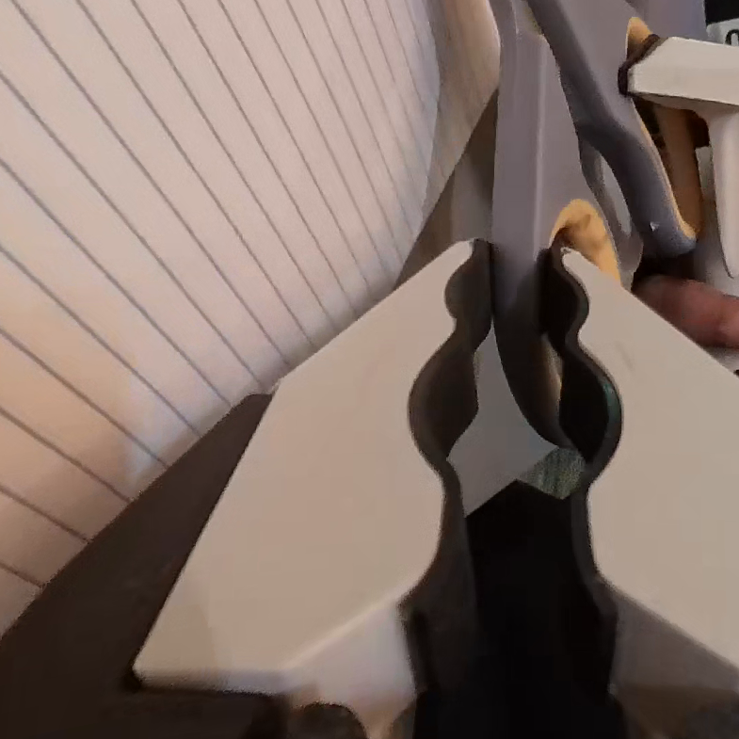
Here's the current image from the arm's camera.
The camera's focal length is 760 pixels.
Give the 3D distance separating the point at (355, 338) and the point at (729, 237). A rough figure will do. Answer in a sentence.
It's about 13 centimetres.
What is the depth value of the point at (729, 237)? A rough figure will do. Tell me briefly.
About 19 centimetres.
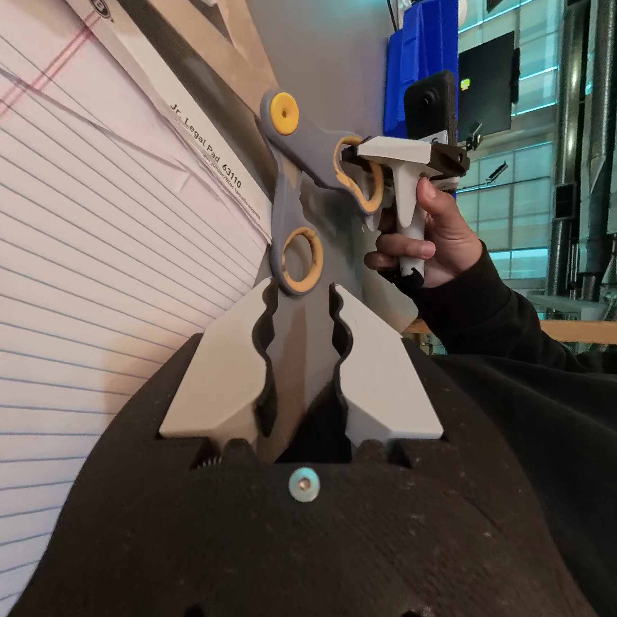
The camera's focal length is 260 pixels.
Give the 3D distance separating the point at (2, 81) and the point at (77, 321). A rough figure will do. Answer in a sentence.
It's about 6 centimetres.
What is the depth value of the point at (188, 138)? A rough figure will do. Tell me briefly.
About 11 centimetres.
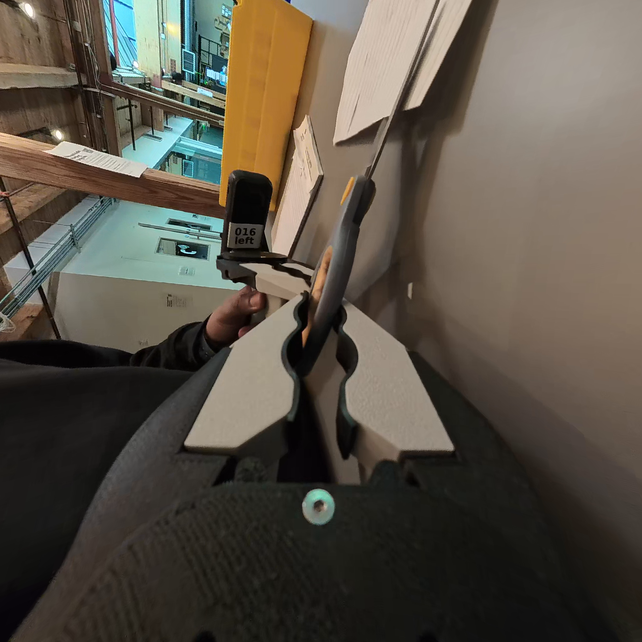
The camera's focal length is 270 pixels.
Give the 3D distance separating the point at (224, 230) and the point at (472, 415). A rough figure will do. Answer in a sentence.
It's about 29 centimetres.
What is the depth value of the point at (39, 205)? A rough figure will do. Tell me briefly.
About 347 centimetres.
